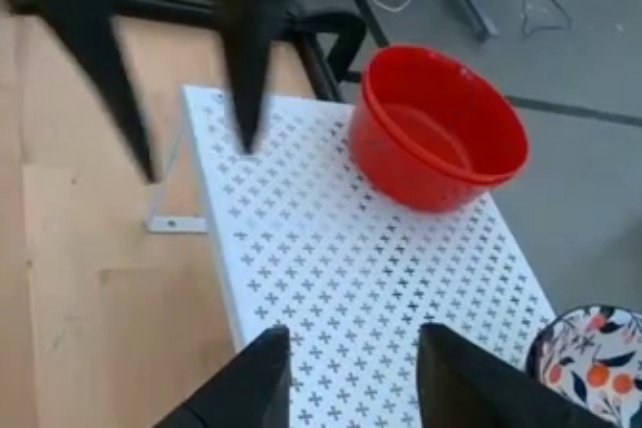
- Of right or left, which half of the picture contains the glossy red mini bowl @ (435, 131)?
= right
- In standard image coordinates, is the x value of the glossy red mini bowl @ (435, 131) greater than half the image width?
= yes
